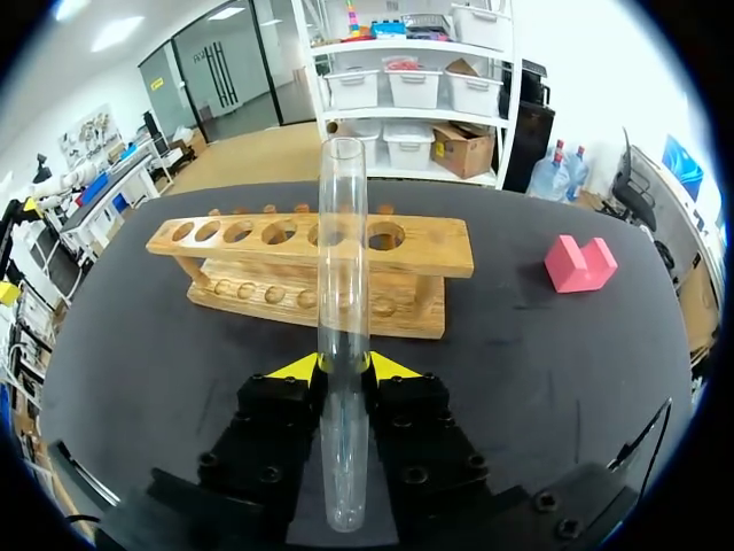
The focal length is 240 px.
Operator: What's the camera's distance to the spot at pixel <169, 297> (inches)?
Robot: The spot at pixel <169, 297> sits about 8.8 in away.
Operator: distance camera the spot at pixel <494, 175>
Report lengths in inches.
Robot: Its depth is about 52.9 in.
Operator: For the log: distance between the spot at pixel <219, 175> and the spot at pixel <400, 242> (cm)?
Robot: It's about 272.3 cm.
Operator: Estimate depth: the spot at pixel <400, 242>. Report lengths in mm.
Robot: I'd estimate 125 mm.
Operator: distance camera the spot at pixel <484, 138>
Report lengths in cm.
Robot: That's 113.1 cm.
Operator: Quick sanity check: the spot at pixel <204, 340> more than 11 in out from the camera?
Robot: No.
